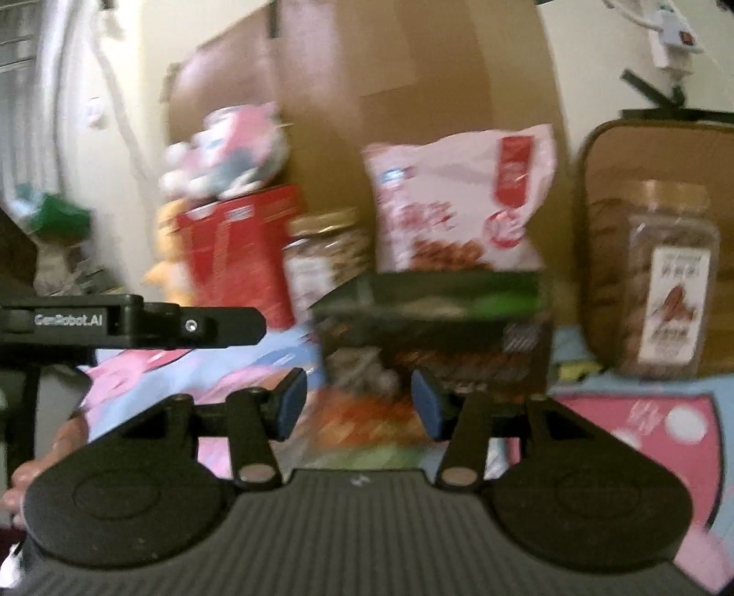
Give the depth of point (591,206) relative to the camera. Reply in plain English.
Around 317 millimeters.

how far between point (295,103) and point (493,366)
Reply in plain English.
Looks like 465 millimeters.

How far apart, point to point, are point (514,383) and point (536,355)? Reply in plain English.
Roughly 28 millimeters in a straight line.

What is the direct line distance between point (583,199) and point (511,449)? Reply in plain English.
About 296 millimeters.

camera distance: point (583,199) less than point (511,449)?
no

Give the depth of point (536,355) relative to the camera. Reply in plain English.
The depth is 211 millimeters.

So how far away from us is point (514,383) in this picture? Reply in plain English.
I'd say 224 millimeters.

